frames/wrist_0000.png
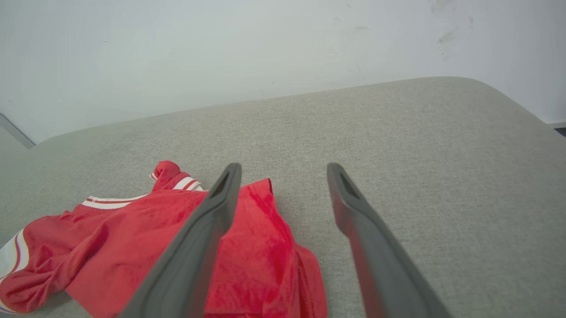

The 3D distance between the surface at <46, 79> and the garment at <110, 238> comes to 787 millimeters.
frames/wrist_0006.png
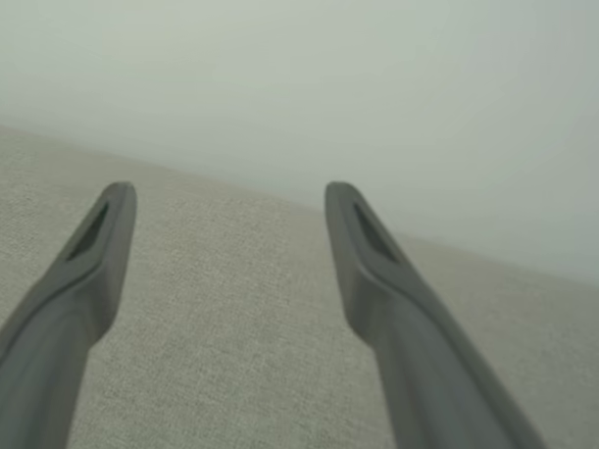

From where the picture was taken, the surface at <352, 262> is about 88 millimeters away.
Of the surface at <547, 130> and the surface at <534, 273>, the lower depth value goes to the surface at <534, 273>.
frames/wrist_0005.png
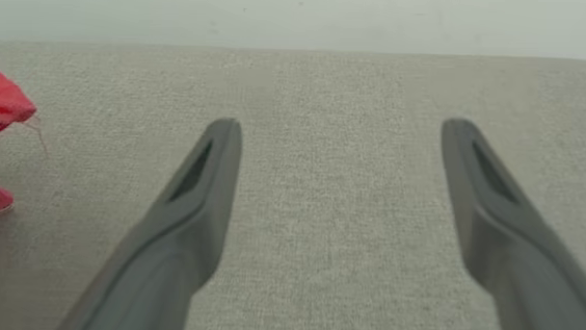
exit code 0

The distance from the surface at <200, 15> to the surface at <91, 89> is 246 millimeters.
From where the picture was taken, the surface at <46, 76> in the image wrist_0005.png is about 405 millimeters away.
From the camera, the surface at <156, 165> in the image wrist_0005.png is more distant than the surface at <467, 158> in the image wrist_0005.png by 225 millimeters.
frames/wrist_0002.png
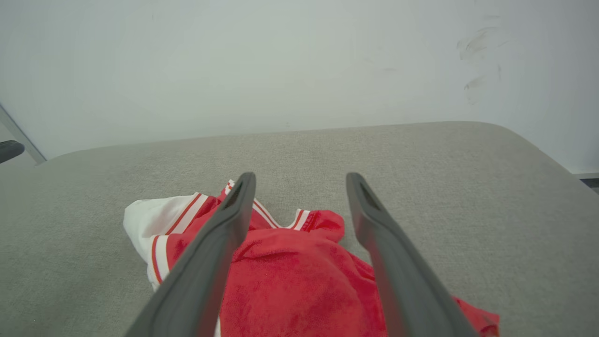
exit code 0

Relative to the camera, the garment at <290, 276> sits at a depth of 165 millimeters.
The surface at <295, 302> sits 156 millimeters from the camera.
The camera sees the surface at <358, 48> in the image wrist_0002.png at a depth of 529 millimeters.
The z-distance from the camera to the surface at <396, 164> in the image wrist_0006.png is 599 millimeters.
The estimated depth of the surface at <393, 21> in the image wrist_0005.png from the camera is 586 millimeters.
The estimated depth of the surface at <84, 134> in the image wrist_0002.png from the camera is 743 millimeters.
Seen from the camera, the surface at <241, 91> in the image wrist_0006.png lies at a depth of 593 millimeters.
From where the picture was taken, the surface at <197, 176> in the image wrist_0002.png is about 371 millimeters away.
